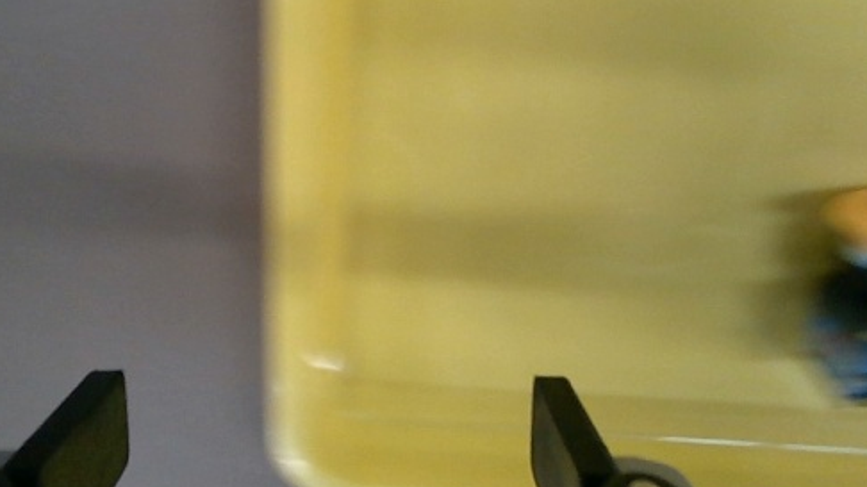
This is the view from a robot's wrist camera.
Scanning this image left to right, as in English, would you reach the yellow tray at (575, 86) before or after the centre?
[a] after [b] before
a
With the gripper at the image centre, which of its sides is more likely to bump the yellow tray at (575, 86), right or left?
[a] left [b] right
b
